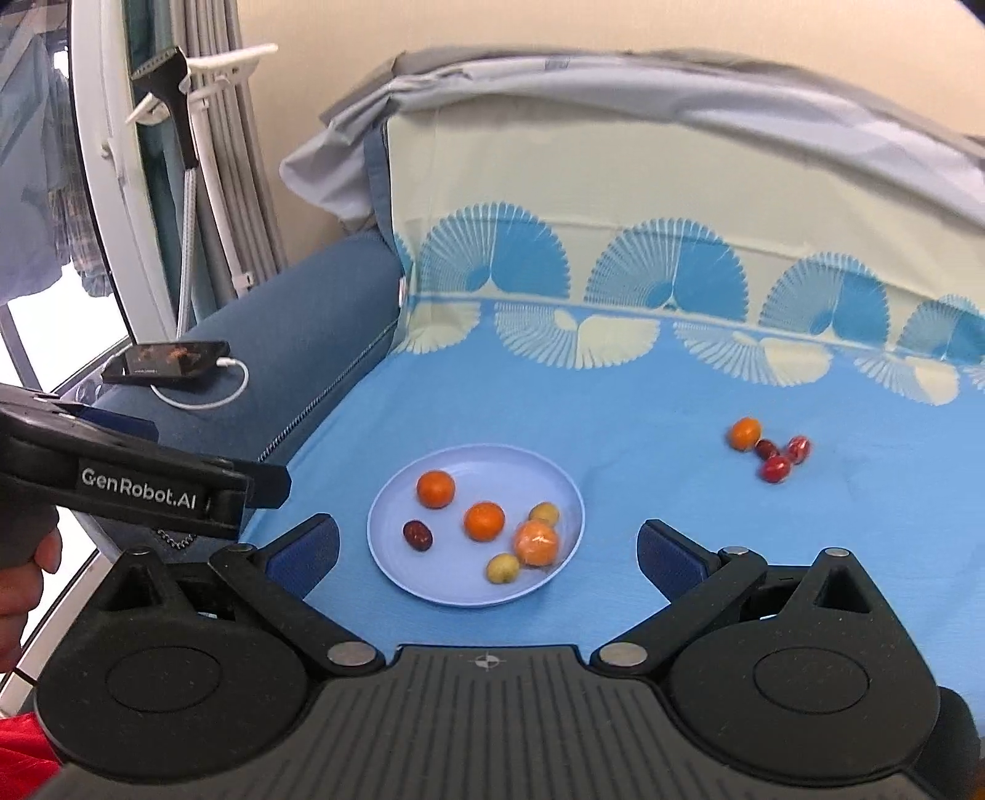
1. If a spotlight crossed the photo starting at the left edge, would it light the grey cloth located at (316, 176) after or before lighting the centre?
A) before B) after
A)
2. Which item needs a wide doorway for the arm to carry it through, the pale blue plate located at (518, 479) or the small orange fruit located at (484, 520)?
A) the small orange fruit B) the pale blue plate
B)
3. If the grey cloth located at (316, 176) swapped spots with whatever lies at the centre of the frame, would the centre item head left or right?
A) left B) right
A)
